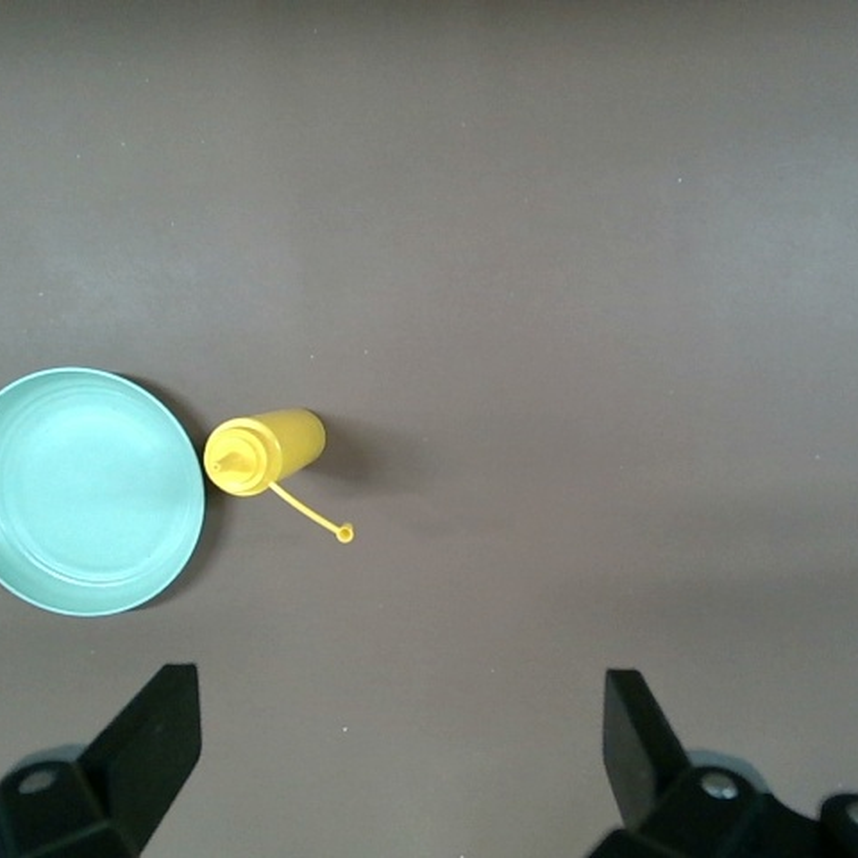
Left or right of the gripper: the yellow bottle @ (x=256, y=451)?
left
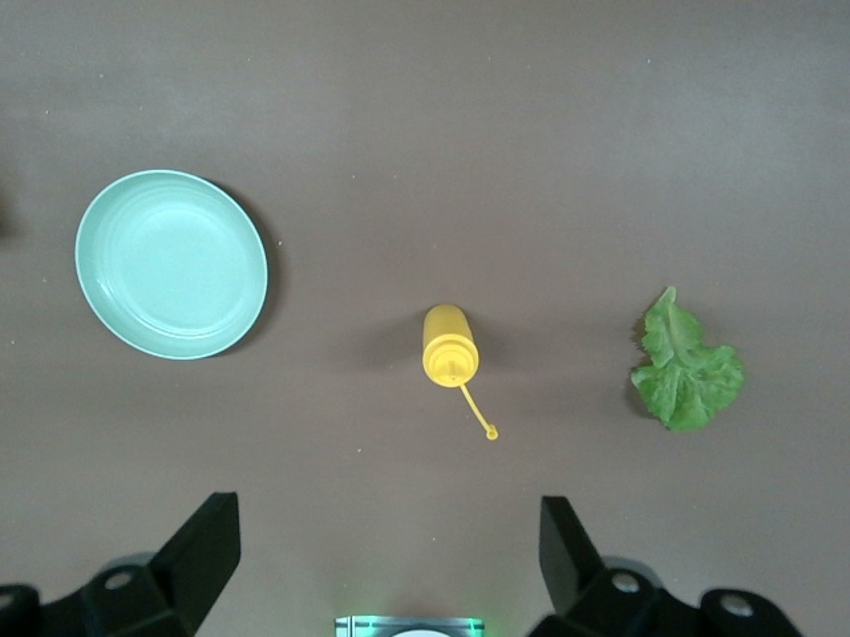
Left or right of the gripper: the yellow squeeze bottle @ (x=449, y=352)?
right
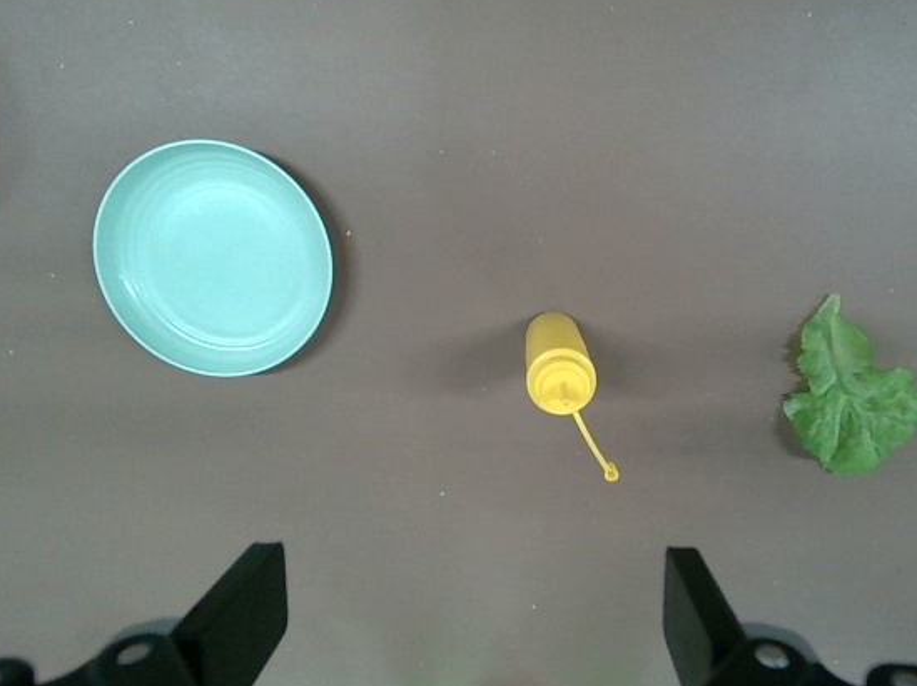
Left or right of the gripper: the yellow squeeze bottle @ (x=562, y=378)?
right
